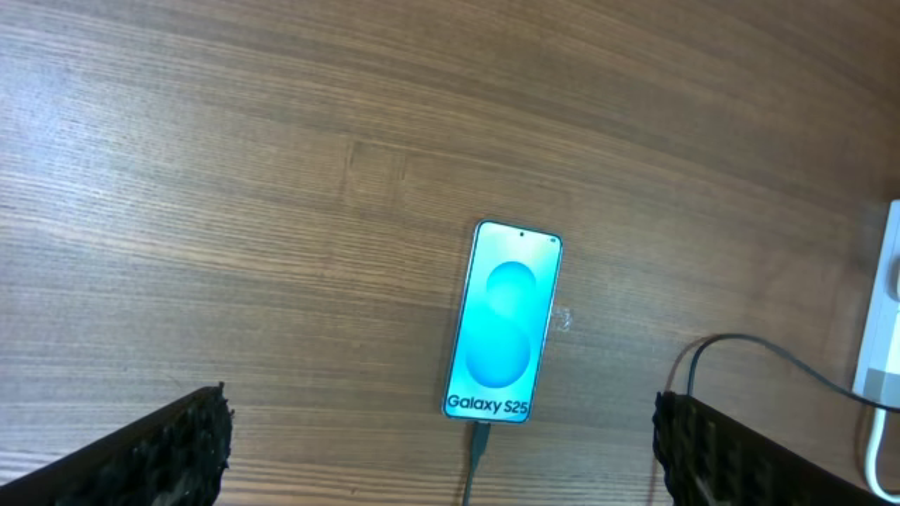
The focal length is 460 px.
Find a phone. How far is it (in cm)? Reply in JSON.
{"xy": [516, 253], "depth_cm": 34.0}
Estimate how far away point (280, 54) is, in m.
0.296
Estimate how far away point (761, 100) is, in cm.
41.2
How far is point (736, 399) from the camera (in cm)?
41.9
